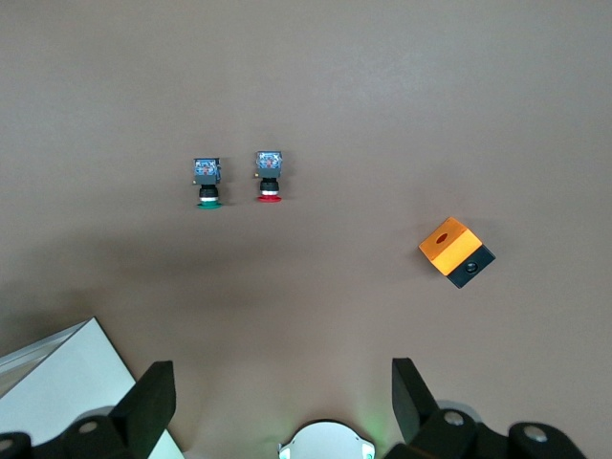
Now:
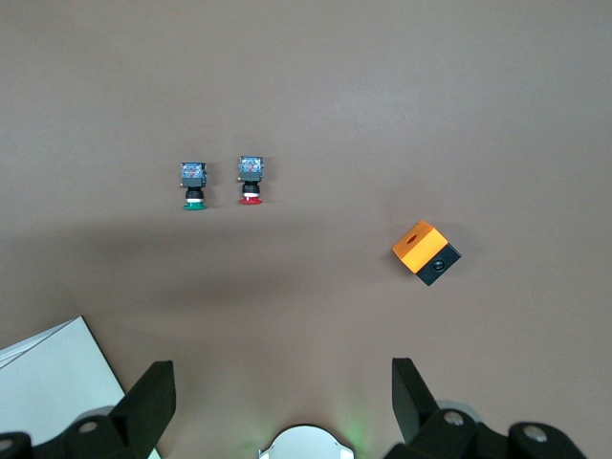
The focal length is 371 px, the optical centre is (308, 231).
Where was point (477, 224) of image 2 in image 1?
[510, 220]
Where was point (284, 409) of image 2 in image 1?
[304, 406]
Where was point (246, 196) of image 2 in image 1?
[264, 194]
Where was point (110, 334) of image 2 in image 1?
[125, 334]
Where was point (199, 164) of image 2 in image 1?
[213, 160]
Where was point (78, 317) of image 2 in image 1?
[92, 319]
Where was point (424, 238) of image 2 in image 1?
[456, 240]
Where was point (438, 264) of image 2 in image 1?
[470, 266]
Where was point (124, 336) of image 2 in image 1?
[140, 336]
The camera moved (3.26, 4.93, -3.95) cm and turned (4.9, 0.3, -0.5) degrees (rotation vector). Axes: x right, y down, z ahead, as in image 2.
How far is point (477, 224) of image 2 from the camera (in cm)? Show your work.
In image 1: (510, 220)
Lens distortion: small
Without the rotation = (510, 220) rotated by (-4.9, -0.3, 0.5) degrees = (508, 253)
Disparity in x = 508 - 477 = 31 px
Pixels from centre = 508 - 308 = 200 px
Depth = (focal length · move right - pixels from centre · move ahead) / disparity = (371 · 3.26 - 200 · (-3.95)) / 31 = (1209.46 - (-790)) / 31 = 1999.46 / 31 = 64.5 cm
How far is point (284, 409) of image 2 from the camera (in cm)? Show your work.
In image 1: (304, 406)
Lens distortion: small
Without the rotation = (304, 406) rotated by (-4.9, -0.3, 0.5) degrees = (300, 446)
Disparity in y = 446 - 409 = 37 px
Pixels from centre = 446 - 231 = 215 px
Depth = (focal length · move down - pixels from centre · move ahead) / disparity = (371 · 4.93 - 215 · (-3.95)) / 37 = (1829.03 - (-849.25)) / 37 = 2678.28 / 37 = 72.4 cm
